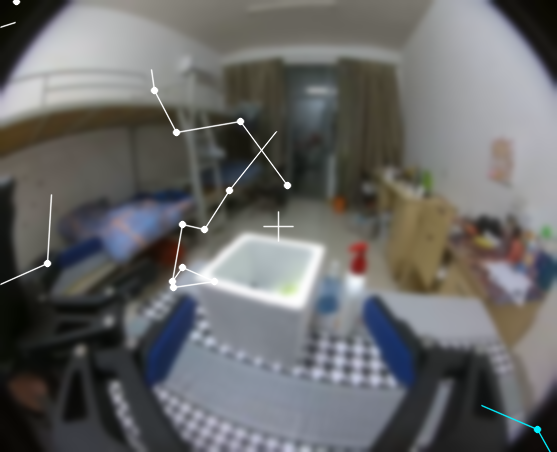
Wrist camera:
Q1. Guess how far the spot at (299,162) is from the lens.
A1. About 3.79m.

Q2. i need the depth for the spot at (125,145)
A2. About 1.84m.

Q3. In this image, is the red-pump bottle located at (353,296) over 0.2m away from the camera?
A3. Yes.

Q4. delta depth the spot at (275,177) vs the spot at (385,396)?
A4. About 3.40m.

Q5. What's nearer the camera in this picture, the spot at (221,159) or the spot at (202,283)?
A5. The spot at (202,283).

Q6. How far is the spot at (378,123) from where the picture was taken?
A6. About 2.96m.

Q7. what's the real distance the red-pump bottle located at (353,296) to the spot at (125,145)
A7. About 2.70m.

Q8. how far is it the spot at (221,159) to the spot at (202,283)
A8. About 3.97m.

